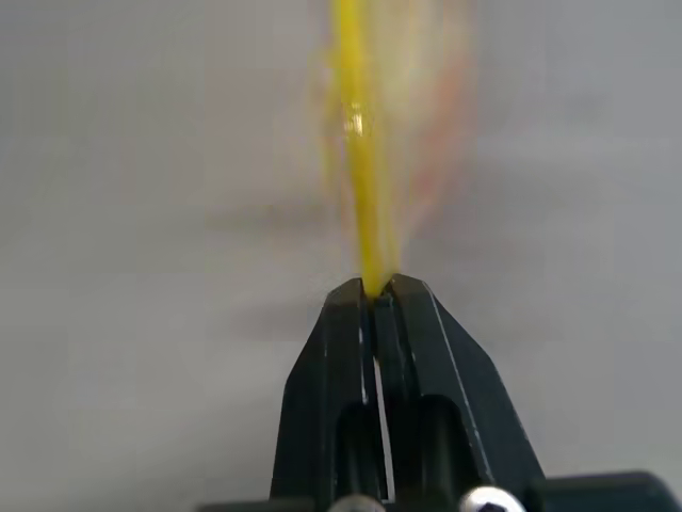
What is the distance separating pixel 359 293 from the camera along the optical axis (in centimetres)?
8.5

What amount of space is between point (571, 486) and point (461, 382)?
18mm

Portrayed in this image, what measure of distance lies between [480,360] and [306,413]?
0.094ft

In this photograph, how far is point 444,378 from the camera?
0.06 metres

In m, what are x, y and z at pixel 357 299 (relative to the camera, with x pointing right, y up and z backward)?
(0.004, -0.008, -0.082)

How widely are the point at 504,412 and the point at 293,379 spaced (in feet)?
0.11

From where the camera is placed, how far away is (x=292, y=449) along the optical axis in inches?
2.37

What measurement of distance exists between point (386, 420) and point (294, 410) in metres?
0.01

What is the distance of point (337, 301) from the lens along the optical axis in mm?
82

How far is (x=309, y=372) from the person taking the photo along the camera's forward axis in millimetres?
68

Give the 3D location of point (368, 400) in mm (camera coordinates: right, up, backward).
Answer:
(5, -21, -64)

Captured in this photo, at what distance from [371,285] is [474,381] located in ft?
0.12

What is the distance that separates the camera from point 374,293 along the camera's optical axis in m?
0.09

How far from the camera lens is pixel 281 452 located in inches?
2.39

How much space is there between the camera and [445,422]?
0.06m

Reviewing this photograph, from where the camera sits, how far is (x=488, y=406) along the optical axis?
2.40 inches

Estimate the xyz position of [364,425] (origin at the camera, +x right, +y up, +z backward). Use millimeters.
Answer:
(4, -25, -64)
